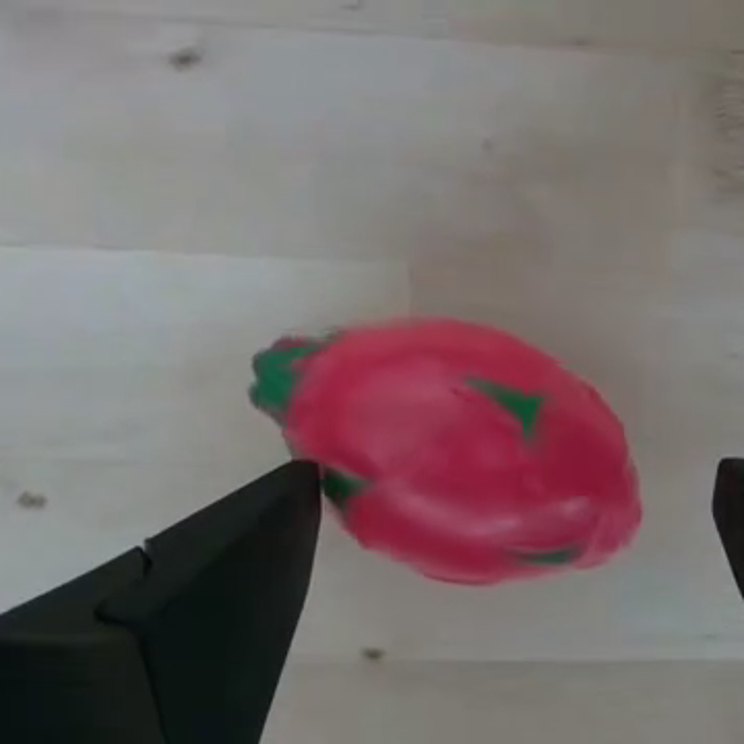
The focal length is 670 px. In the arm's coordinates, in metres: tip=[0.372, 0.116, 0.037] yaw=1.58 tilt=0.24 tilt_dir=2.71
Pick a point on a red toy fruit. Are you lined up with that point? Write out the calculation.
Red toy fruit: pixel (455, 449)
Where the gripper would land: (524, 494)
Error right in the picture ≈ -0.011 m
Error up in the picture ≈ 0.008 m
Picture right, in the arm's axes = (cos(yaw), sin(yaw)) = (cos(1.58), sin(1.58)) = (-0.009, 1.000)
Picture up, in the arm's axes = (-sin(yaw), cos(yaw)) = (-1.000, -0.009)
Move = error right · picture right + error up · picture up = -0.011 · (-0.009, 1.000) + 0.008 · (-1.000, -0.009) = (-0.008, -0.011) m
New position = tip + move = (0.372, 0.116) + (-0.008, -0.011) = (0.364, 0.105) m
Length of the move = √((-0.008)² + (-0.011)²) = 0.014 m
Lined up (within 0.02 m)? 0.014 < 0.02, so yes
